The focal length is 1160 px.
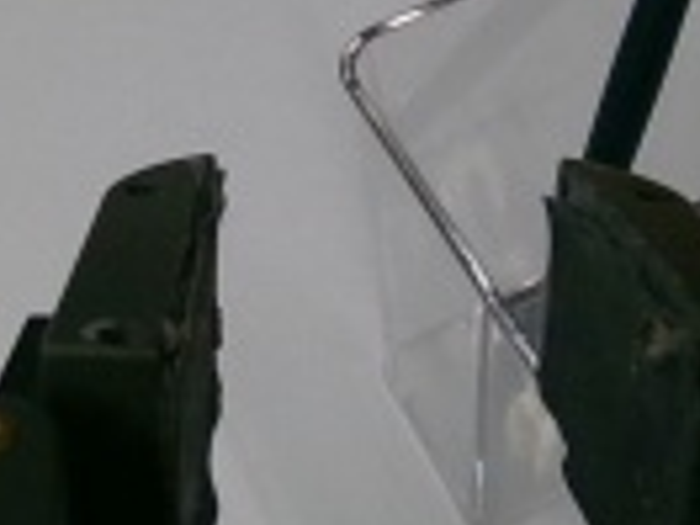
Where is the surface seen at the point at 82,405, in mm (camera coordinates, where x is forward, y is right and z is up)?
(73, -17, -9)

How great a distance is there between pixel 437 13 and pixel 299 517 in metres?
0.113

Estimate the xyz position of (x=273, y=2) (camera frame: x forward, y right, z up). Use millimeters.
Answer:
(300, -21, 69)

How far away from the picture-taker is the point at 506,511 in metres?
0.214

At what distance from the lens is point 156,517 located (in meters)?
0.073

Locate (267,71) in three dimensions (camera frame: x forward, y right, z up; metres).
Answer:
(0.288, -0.021, 0.048)

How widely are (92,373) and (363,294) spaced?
0.184 m

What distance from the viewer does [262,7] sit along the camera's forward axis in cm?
29.9

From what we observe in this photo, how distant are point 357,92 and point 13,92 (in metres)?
0.165

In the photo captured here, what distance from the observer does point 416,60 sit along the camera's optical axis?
0.167m

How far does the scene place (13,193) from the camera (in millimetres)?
276

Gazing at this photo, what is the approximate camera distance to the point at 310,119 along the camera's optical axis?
11.05 inches

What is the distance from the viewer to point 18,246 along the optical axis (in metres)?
0.269

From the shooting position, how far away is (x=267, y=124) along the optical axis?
0.280 meters

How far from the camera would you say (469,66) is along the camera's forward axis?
0.570ft
